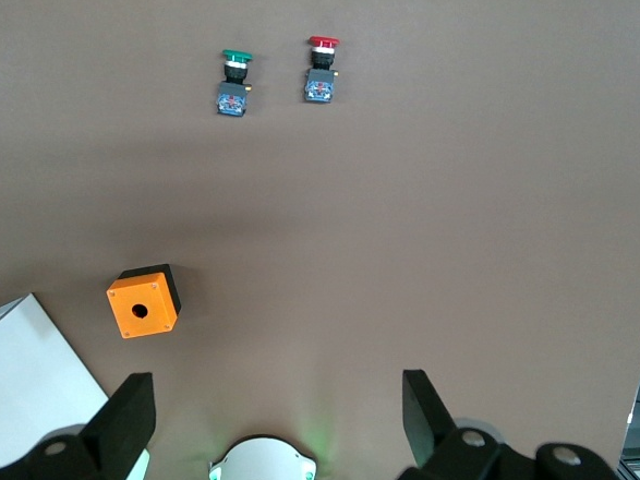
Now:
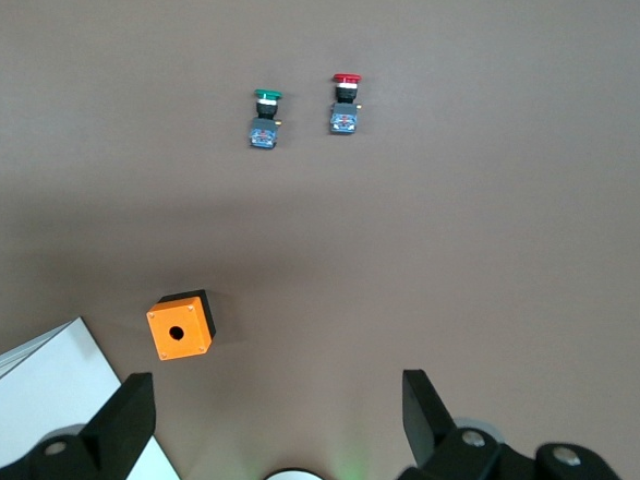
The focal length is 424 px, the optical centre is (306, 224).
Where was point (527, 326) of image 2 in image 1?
[490, 299]
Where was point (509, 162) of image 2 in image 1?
[485, 137]
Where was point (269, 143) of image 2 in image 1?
[238, 110]
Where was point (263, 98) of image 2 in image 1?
[231, 60]
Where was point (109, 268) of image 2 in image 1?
[62, 242]
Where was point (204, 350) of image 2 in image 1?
[170, 327]
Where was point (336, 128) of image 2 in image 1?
[311, 96]
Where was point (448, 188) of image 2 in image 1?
[423, 162]
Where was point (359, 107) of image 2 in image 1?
[336, 74]
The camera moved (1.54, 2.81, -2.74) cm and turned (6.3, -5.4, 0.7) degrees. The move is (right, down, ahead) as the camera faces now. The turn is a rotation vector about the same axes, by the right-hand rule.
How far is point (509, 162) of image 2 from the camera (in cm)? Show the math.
Match in image 1: (485, 137)
Lens distortion: small
Corrected for the turn = (485, 137) rotated by (-6.3, 5.4, -0.7) degrees = (530, 179)
Disparity in x = 530 - 509 = 21 px
Pixels from centre = 530 - 306 = 224 px
Depth = (focal length × move right - pixels from centre × move ahead) / disparity = (424 × 1.54 - 224 × (-2.74)) / 21 = (652.96 - (-613.76)) / 21 = 1266.72 / 21 = 60.3 cm
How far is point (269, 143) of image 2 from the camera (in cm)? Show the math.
Match in image 1: (238, 110)
Lens distortion: small
Corrected for the turn = (238, 110) rotated by (-6.3, 5.4, -0.7) degrees = (279, 160)
Disparity in y = 160 - 143 = 17 px
Pixels from centre = 160 - 224 = -64 px
Depth = (focal length × move down - pixels from centre × move ahead) / disparity = (424 × 2.81 - (-64) × (-2.74)) / 17 = (1191.44 - 175.36) / 17 = 1016.08 / 17 = 59.8 cm
